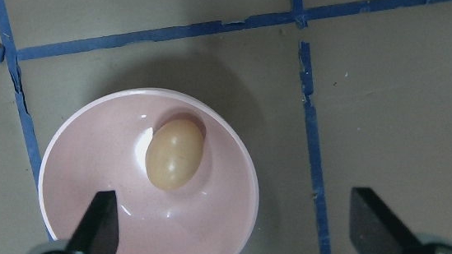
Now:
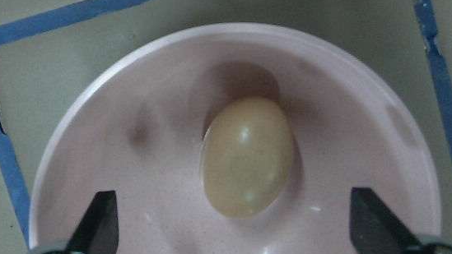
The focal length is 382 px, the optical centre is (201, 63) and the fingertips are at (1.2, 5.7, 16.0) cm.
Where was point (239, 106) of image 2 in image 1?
[175, 125]
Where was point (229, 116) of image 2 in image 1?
[167, 130]
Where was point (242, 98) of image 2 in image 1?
[178, 119]
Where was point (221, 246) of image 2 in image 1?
[153, 201]
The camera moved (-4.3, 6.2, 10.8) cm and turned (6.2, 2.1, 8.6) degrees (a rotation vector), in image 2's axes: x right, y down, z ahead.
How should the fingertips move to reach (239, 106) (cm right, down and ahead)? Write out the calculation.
Same point in image 1: (175, 125)
Lens distortion: small
Without the rotation = (175, 125) rotated by (-6.2, -2.1, -8.6) degrees = (173, 173)
Disparity in y = 173 - 106 = 67 px
Pixels from centre = 173 - 63 = 110 px
Depth = (focal length * move down - pixels from centre * move ahead) / disparity = (382 * 6.2 - 110 * 10.8) / 67 = (2368.4 - 1188) / 67 = 1180.4 / 67 = 17.6 cm
Right of the camera = (x - centre x) * depth / focal length = (239 - 201) * 17.6 / 382 = 1.8 cm
Down from the camera = (y - centre y) * depth / focal length = (106 - 63) * 17.6 / 382 = 2.0 cm
From the fingertips = (right, down, depth) - fingertips = (1.8, 2.0, 17.6) - (1.2, 5.7, 16.0) = (0.6, -3.7, 1.6) cm
Between the fingers? no
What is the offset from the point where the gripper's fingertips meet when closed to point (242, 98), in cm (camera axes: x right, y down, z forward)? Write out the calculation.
Same point in image 1: (178, 119)
Lens distortion: small
Without the rotation = (178, 119) rotated by (-6.2, -2.1, -8.6) degrees = (175, 166)
Disparity in y = 166 - 98 = 68 px
Pixels from centre = 166 - 63 = 103 px
Depth = (focal length * move down - pixels from centre * move ahead) / disparity = (382 * 6.2 - 103 * 10.8) / 68 = (2368.4 - 1112.4) / 68 = 1256 / 68 = 18.5 cm
Right of the camera = (x - centre x) * depth / focal length = (242 - 201) * 18.5 / 382 = 2.0 cm
Down from the camera = (y - centre y) * depth / focal length = (98 - 63) * 18.5 / 382 = 1.7 cm
From the fingertips = (right, down, depth) - fingertips = (2.0, 1.7, 18.5) - (1.2, 5.7, 16.0) = (0.8, -4.0, 2.5) cm
Between the fingers? no
